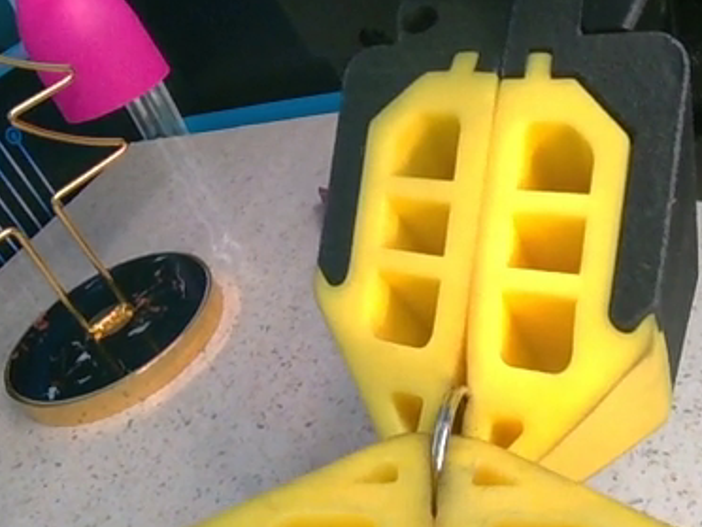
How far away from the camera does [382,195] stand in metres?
0.108

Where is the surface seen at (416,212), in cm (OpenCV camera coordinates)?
(1.0, -0.7, 10.7)

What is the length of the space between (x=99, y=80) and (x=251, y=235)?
172 mm

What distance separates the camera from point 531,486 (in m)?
0.077

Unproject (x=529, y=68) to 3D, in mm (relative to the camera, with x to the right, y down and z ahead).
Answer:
(25, -27, 100)

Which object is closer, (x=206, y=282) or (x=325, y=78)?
(x=206, y=282)

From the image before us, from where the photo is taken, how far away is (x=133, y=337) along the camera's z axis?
521 millimetres

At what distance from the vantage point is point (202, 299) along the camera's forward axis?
528 millimetres

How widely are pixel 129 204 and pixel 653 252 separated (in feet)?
2.322

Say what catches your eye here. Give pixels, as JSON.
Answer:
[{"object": "keyring", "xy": [448, 427]}]

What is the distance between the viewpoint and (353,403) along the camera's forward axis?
42.5cm

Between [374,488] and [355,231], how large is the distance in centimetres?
4.2

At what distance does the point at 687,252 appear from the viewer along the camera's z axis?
10.3 centimetres

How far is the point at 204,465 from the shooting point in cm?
43.0

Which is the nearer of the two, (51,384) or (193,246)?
(51,384)

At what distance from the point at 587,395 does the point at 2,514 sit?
1.491ft

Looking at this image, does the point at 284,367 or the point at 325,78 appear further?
the point at 325,78

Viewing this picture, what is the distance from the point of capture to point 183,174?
760 mm
